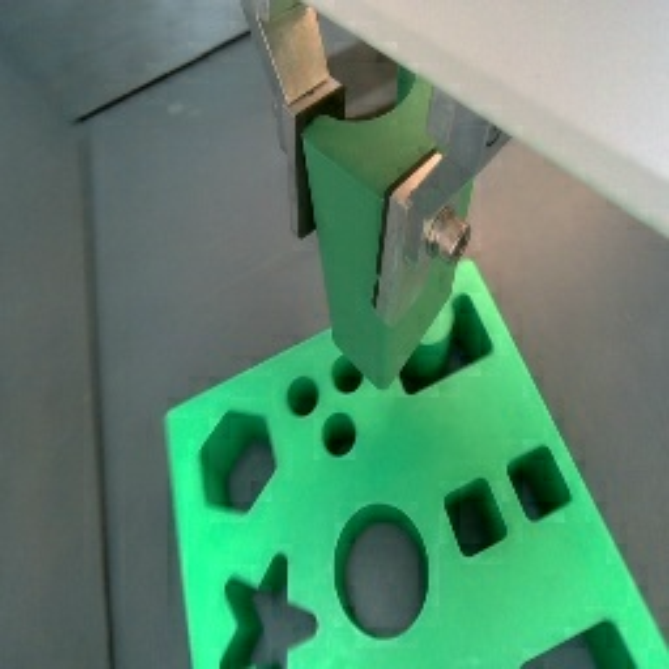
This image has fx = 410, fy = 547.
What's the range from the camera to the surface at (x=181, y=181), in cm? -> Approx. 43.5cm
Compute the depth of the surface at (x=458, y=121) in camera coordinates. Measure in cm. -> Approx. 9.2cm
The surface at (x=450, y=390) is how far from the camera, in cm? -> Approx. 25.8cm
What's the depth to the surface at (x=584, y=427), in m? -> Approx. 0.284m
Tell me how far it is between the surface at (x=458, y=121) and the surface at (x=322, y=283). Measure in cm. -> Approx. 27.0cm
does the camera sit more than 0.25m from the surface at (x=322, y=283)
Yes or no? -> Yes
